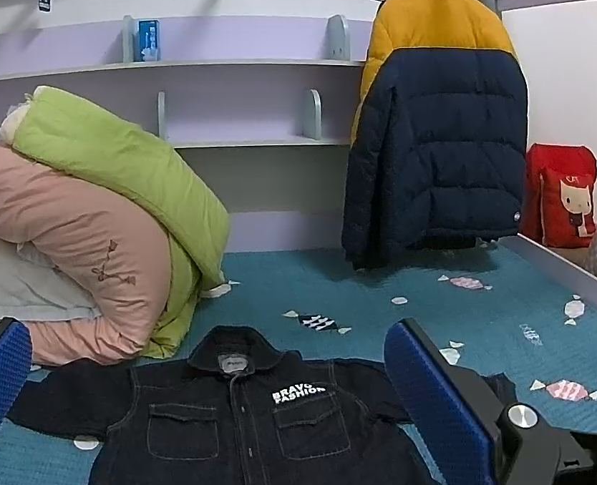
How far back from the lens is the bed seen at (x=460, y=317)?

1089 mm

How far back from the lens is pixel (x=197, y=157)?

1349 mm

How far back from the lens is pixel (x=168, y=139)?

1249 mm

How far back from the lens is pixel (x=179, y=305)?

943 mm

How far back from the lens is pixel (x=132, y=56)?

1120 mm

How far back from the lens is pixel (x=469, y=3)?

1070 mm

